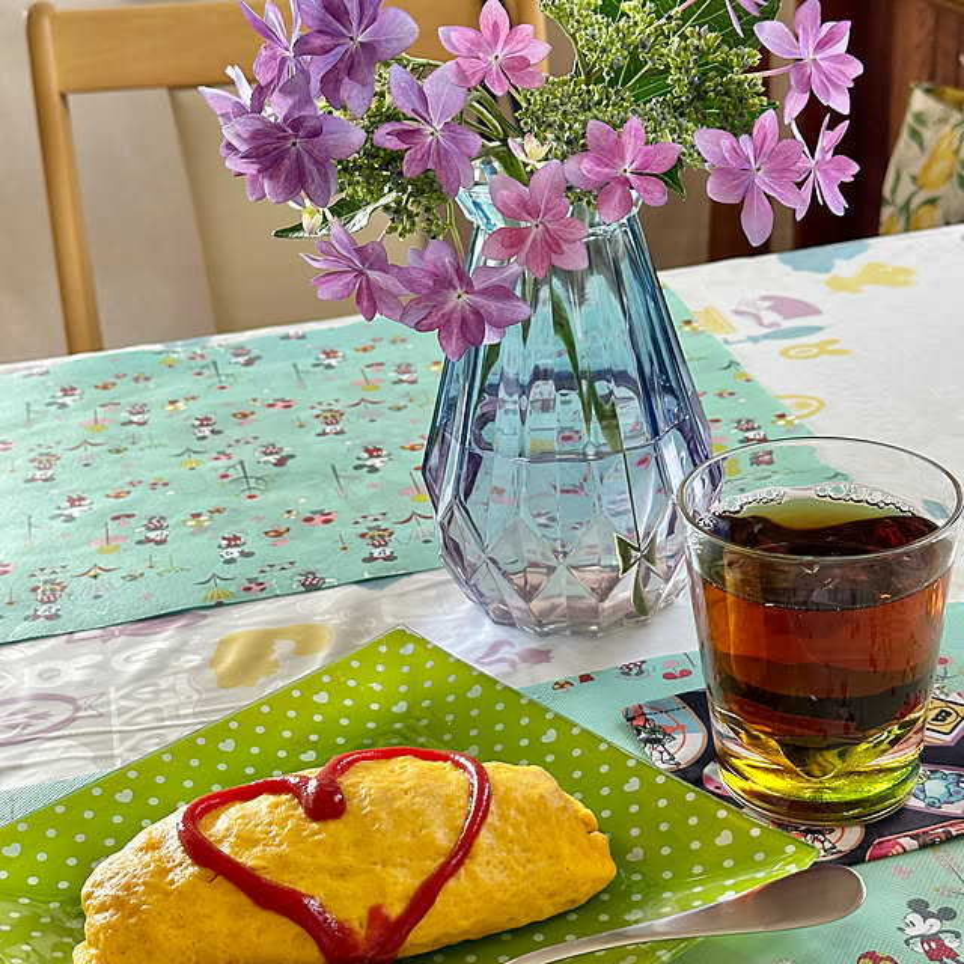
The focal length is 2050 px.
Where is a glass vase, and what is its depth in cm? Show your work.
Pixel: (568, 445)
Endpoints: (553, 631), (586, 219)
Span in pixels = sqrt((586 - 553)**2 + (631 - 219)**2) = 413 px
Physical span ~ 16.0 cm
Depth = focal length * physical span / span in pixels = 2050 * 16.0 / 413 = 79.4 cm
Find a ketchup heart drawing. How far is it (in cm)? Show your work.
Pixel: (332, 808)
Endpoints: (190, 856), (470, 847)
Span in pixels = sqrt((470 - 190)**2 + (856 - 847)**2) = 280 px
Physical span ~ 8.7 cm
Depth = focal length * physical span / span in pixels = 2050 * 8.7 / 280 = 63.7 cm
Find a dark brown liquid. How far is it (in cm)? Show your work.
Pixel: (818, 640)
Endpoints: (791, 794), (842, 502)
Span in pixels = sqrt((842 - 791)**2 + (794 - 502)**2) = 296 px
Physical span ~ 9.7 cm
Depth = focal length * physical span / span in pixels = 2050 * 9.7 / 296 = 67.2 cm
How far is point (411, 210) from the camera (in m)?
0.716
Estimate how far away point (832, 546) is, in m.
0.713
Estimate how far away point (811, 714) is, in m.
0.670
